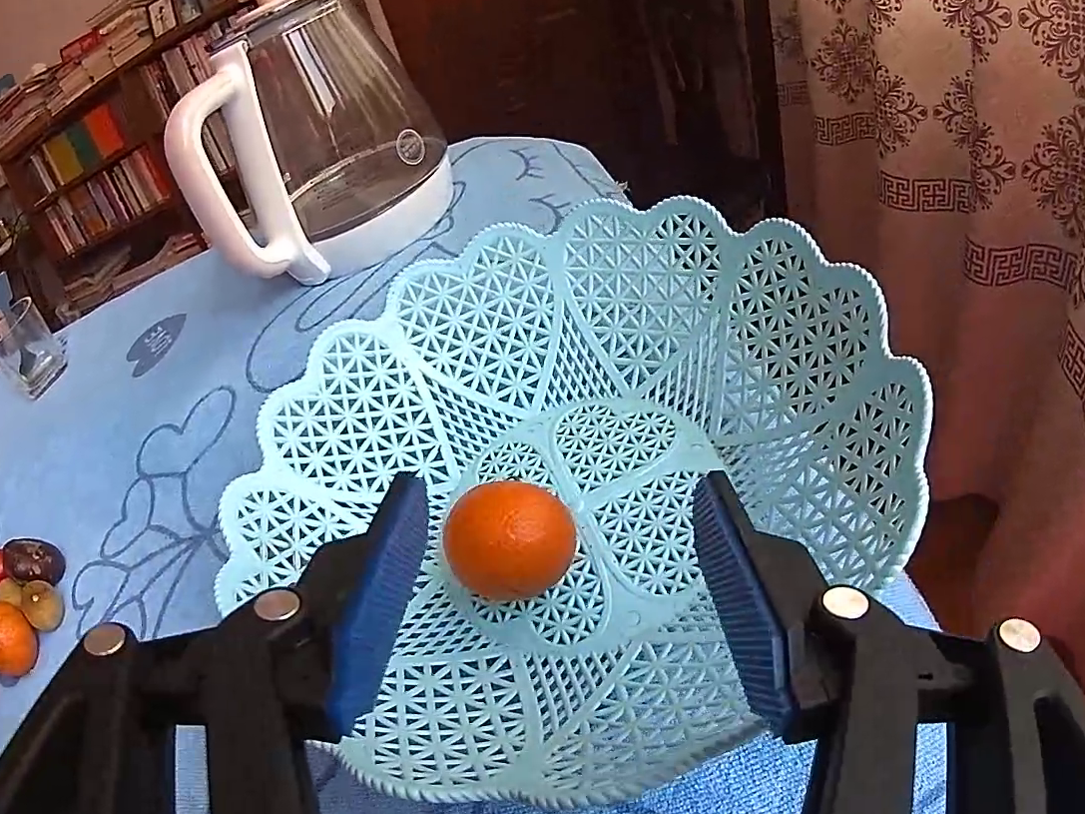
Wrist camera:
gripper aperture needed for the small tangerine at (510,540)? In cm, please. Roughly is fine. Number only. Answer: 4
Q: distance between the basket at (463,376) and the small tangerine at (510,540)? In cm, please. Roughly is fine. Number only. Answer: 10
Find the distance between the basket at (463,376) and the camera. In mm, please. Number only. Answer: 253
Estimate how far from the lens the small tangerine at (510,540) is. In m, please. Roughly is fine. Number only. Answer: 0.16
